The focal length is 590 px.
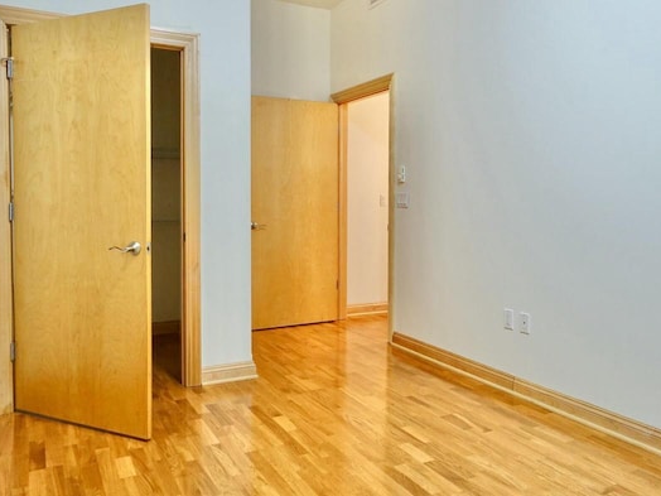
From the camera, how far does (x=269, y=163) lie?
16.6ft

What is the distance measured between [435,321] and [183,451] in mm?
2052

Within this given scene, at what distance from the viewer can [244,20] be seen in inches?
140

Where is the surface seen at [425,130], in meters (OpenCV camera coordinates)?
(0.67, -0.83, 4.13)

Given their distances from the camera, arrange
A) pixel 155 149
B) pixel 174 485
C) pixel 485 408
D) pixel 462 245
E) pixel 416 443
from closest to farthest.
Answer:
pixel 174 485
pixel 416 443
pixel 485 408
pixel 462 245
pixel 155 149

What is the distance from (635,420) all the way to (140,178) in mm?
2563

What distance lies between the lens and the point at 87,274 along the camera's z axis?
9.42ft

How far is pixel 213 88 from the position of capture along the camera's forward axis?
137 inches

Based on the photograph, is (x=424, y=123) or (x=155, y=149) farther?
(x=155, y=149)

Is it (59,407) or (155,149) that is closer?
(59,407)

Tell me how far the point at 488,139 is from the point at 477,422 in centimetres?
167

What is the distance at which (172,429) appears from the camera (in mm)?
2851

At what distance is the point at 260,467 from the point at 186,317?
1.29 meters

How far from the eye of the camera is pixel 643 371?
8.85 feet

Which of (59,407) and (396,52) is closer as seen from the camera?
(59,407)

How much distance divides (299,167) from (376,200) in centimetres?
93

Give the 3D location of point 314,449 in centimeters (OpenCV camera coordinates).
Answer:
(-7, 90, 262)

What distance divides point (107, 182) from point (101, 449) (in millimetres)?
1232

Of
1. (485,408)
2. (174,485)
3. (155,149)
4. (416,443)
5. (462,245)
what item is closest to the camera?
(174,485)

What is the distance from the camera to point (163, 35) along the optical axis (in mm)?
3301

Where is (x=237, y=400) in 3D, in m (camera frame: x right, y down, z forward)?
(-0.52, 0.85, 3.27)

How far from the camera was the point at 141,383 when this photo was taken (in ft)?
9.02

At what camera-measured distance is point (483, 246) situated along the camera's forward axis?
362 centimetres
